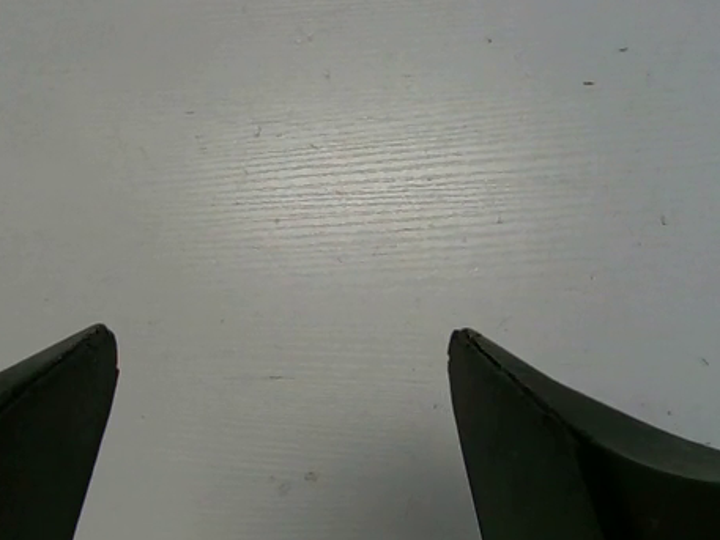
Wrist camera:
> Depth check: is pixel [369, 422] in front of pixel [95, 355] from the camera's point of view?
No
> I need to know if pixel [363, 126] is closer than 600 mm to the camera.
Yes
> Is pixel [352, 173] at less than 500 mm from the camera?
Yes
> Please give distance of pixel [43, 303] from pixel [95, 355].
About 234 mm
> Depth of pixel [522, 236] from the viewer?
About 301 mm
> How much distance separates the camera from pixel [43, 303]?
About 330 mm
> distance from camera to pixel [591, 87]?
About 301 mm
